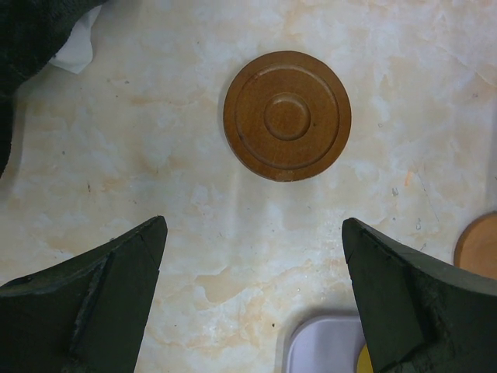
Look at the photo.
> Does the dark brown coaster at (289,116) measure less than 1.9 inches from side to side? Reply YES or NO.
NO
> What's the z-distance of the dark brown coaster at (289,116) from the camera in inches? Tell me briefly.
The depth of the dark brown coaster at (289,116) is 10.2 inches.
